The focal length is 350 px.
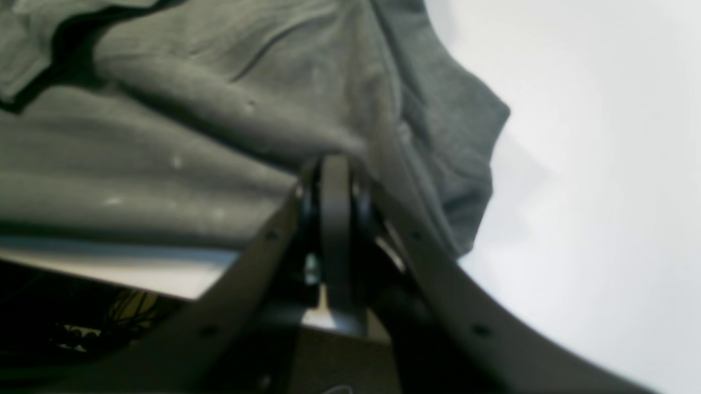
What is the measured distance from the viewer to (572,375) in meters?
0.049

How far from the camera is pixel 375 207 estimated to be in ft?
0.305

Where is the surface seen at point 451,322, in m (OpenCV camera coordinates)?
(0.017, 0.021, 0.059)

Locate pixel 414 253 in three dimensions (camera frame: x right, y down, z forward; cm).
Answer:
(1.4, 1.2, 7.7)

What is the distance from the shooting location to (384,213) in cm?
9.0

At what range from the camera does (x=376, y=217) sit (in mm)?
92

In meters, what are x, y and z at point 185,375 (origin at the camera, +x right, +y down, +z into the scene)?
(-0.023, 0.025, 0.047)

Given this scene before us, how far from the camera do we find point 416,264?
73mm

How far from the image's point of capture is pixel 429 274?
2.78 inches

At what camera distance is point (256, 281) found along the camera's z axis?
0.069 meters

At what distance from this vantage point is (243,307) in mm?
61

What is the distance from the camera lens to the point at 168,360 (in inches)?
1.97
